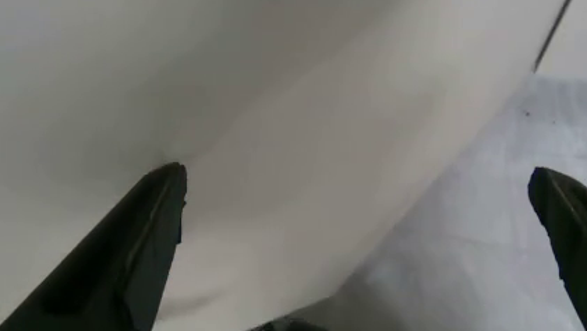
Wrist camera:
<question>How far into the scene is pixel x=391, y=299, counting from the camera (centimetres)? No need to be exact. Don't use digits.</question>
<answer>seventy-two centimetres</answer>
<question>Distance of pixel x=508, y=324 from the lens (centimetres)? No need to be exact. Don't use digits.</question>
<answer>sixty-six centimetres</answer>
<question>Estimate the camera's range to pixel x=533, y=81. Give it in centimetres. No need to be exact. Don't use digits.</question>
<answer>sixty-six centimetres</answer>
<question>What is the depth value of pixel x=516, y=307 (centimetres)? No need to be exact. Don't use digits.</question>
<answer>sixty-six centimetres</answer>
